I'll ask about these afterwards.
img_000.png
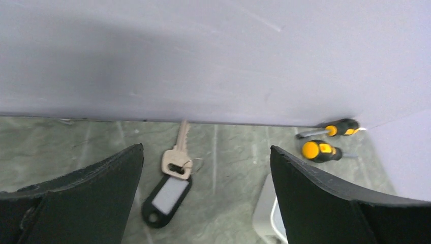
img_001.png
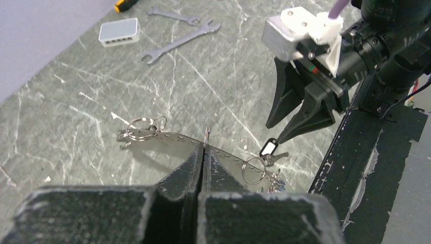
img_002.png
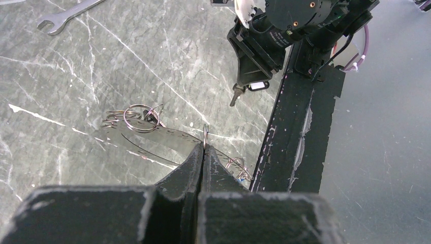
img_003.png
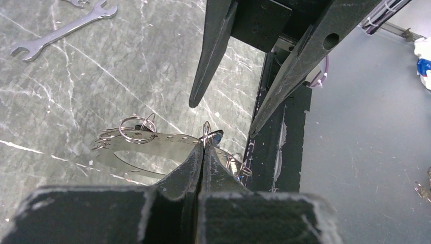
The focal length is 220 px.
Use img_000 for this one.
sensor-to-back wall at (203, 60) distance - 13 centimeters
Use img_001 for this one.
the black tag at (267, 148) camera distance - 42 centimeters
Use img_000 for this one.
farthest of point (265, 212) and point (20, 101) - point (265, 212)
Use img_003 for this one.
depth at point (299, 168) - 44 centimeters
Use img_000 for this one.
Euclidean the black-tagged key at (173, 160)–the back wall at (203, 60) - 8 centimeters
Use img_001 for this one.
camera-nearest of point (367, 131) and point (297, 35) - point (297, 35)
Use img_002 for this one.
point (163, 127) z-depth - 39 centimeters
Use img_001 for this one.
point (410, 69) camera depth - 39 centimeters
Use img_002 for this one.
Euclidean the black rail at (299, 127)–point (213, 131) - 17 centimeters
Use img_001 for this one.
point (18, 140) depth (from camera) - 48 centimeters
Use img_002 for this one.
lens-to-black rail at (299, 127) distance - 42 centimeters
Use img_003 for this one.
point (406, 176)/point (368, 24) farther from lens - point (368, 24)
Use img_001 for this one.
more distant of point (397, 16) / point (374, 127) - point (374, 127)
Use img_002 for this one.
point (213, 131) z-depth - 40 centimeters
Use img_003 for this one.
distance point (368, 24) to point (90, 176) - 84 centimeters
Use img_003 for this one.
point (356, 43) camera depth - 64 centimeters
